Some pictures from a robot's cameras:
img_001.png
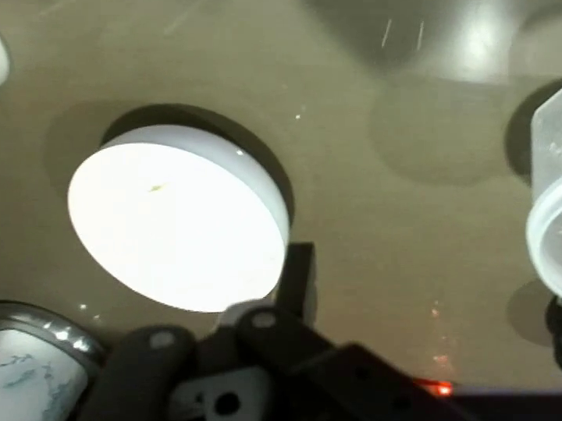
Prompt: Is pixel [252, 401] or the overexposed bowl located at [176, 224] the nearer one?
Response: Pixel [252, 401]

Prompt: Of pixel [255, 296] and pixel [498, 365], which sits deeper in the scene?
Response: Pixel [498, 365]

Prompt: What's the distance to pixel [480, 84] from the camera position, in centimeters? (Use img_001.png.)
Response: Approx. 37.5 centimetres

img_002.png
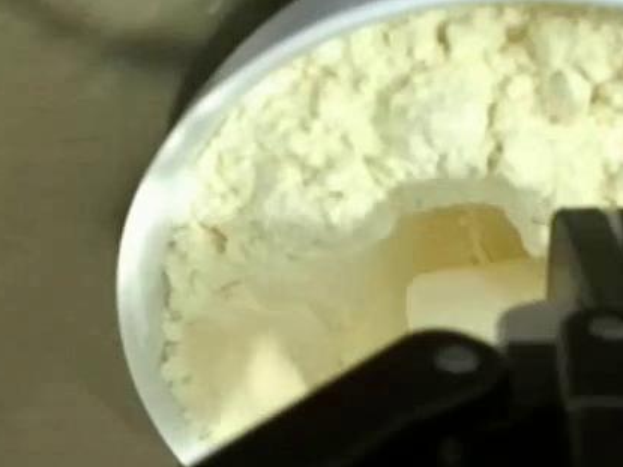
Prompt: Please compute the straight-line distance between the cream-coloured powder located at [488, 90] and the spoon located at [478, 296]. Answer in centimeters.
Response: Approx. 4.0 centimetres

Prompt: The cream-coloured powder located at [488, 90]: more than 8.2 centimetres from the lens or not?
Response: Yes

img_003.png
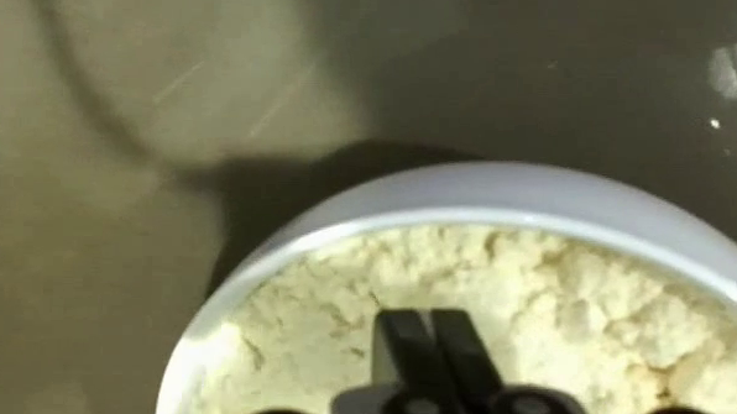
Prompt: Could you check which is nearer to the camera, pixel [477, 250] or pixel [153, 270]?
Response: Pixel [477, 250]

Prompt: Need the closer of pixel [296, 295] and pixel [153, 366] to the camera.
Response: Pixel [296, 295]

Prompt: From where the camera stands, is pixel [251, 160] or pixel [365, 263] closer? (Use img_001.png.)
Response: Pixel [251, 160]

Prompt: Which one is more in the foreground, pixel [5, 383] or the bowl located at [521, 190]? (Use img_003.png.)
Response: The bowl located at [521, 190]

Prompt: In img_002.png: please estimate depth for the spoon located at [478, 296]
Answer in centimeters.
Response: Approx. 21.0 centimetres

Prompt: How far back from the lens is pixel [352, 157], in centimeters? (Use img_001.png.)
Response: Approx. 44.1 centimetres

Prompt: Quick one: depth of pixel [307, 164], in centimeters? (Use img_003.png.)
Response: Approx. 25.8 centimetres

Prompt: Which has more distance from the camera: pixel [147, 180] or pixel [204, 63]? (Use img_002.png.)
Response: Pixel [204, 63]

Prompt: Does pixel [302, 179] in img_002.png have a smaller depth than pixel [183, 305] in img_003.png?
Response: Yes

